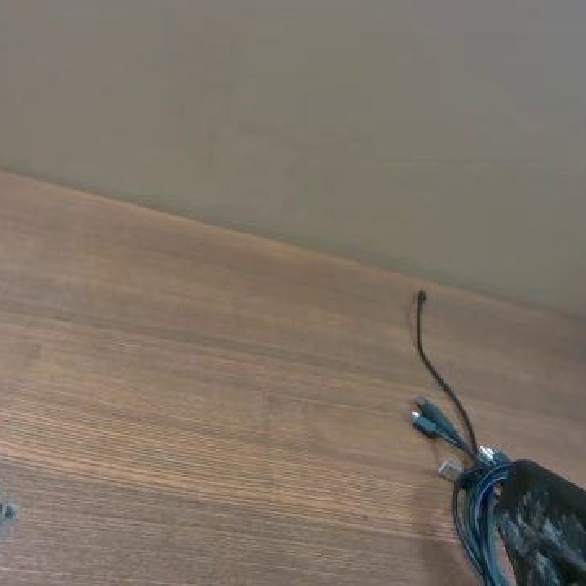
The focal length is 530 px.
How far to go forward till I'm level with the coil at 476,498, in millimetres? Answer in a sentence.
The approach-axis offset between the TCP and the coil at 476,498 is 164 mm.
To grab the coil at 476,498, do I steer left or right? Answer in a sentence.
The coil at 476,498 lies to the gripper's right.
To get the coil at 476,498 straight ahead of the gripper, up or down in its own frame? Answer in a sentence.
To aim directly at the coil at 476,498, the end effector must shift, in its own frame, down.
